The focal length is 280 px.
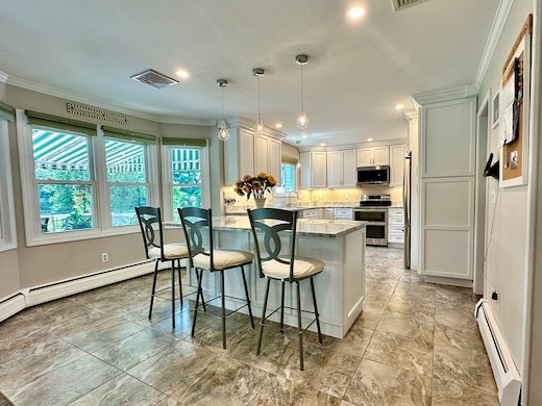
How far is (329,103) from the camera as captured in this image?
3908 mm

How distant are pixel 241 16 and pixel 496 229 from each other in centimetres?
254

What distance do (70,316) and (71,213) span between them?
1400 millimetres

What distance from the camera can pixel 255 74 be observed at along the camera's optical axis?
2968 millimetres

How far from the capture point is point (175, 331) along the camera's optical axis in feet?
8.14

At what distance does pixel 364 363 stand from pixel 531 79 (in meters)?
1.94

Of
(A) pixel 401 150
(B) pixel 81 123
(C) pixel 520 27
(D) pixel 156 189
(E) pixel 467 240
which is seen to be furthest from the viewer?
(A) pixel 401 150

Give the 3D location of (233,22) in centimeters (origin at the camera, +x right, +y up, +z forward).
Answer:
(-26, 134, 213)

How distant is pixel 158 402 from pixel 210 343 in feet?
2.14

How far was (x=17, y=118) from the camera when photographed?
129 inches

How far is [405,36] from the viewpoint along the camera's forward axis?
2.22 metres

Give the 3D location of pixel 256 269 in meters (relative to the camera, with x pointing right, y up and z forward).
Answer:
(-0.12, -0.63, 2.62)

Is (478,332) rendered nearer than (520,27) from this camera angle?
No

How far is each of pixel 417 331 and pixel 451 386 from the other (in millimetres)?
704

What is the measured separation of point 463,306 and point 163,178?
446 cm

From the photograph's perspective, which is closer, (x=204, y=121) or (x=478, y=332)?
(x=478, y=332)

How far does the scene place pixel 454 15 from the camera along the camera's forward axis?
1.93 metres

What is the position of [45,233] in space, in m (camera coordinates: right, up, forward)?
(-2.64, -0.37, 3.50)

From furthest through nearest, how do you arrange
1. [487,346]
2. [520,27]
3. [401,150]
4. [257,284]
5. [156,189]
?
[401,150] → [156,189] → [257,284] → [487,346] → [520,27]

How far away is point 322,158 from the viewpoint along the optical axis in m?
7.14

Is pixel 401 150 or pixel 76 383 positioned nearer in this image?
pixel 76 383

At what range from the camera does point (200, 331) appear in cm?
247

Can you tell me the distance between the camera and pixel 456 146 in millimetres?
3250
